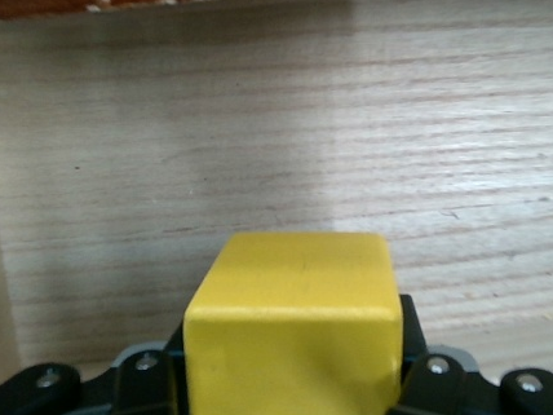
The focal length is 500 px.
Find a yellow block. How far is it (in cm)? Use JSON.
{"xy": [293, 317], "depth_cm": 10.9}
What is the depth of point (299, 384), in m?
0.112
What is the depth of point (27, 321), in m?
0.213
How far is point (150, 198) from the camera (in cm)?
20.9
